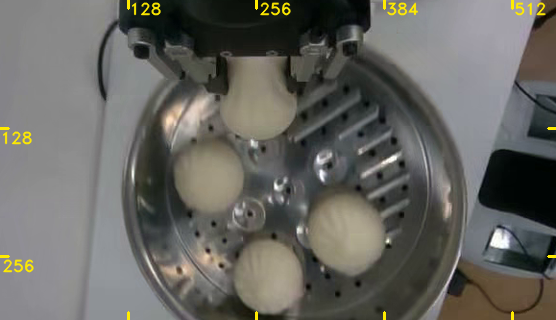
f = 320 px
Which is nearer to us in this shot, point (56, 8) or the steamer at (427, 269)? the steamer at (427, 269)
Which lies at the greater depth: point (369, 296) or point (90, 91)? point (90, 91)
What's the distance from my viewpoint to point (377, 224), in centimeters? approx. 29.9 cm
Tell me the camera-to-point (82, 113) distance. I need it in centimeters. approx. 51.5 cm
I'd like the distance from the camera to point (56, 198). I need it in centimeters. approx. 54.0 cm
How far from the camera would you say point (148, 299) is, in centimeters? approx. 54.8 cm
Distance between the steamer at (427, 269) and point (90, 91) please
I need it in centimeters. approx. 53.5 cm
